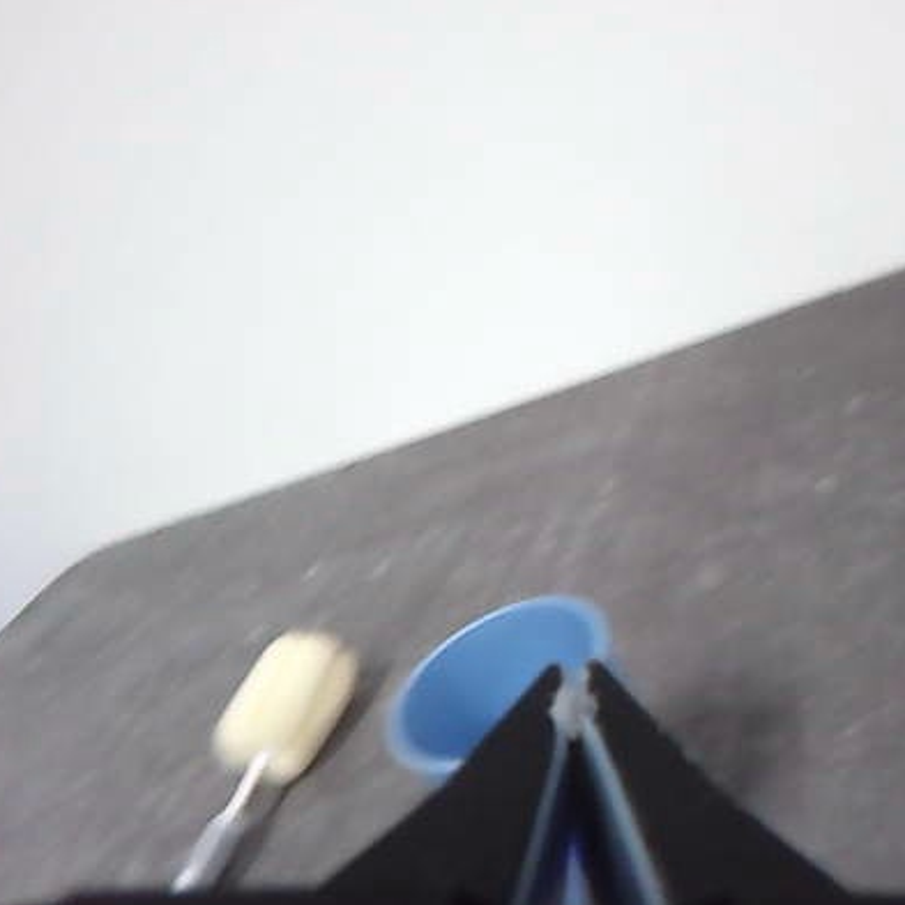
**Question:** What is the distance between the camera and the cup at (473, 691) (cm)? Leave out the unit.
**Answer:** 39.0

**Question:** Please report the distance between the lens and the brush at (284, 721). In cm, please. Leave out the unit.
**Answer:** 53.4

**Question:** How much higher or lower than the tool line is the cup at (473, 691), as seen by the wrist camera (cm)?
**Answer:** down by 14.0

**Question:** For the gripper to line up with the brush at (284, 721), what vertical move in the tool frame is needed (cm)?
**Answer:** down by 23.2

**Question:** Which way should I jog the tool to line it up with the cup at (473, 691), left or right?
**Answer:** left

